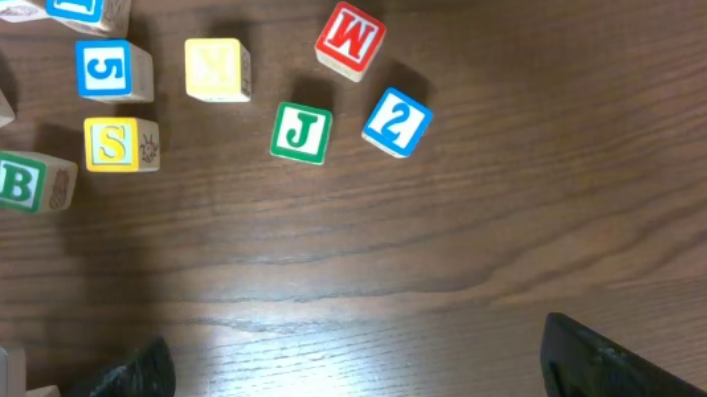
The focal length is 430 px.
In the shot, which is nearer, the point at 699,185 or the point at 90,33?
the point at 90,33

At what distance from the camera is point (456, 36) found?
0.267m

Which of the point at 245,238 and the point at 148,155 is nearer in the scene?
the point at 148,155

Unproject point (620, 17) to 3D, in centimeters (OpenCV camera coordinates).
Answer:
(16.6, -11.2, 27.0)

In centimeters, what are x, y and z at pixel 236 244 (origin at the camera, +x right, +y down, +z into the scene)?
(-7.5, 2.9, 27.3)

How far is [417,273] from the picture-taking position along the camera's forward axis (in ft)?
0.912

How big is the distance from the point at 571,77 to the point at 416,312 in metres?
0.178

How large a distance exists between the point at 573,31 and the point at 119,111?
0.943ft

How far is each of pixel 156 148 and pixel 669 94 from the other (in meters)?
0.323

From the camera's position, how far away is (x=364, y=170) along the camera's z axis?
272 mm

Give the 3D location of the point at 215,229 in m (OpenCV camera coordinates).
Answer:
(-0.088, 0.020, 0.272)

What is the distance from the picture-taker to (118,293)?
0.895 ft

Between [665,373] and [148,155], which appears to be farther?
[148,155]

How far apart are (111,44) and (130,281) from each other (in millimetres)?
145

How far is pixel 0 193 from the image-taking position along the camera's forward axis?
23.6cm

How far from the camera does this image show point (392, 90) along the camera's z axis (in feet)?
0.783

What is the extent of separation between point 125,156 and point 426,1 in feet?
0.658

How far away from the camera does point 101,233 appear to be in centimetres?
26.9

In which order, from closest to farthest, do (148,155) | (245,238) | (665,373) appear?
(665,373)
(148,155)
(245,238)

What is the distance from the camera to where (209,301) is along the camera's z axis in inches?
10.83

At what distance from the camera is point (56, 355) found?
275mm

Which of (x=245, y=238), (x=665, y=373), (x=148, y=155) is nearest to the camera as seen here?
(x=665, y=373)

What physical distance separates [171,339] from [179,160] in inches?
4.60
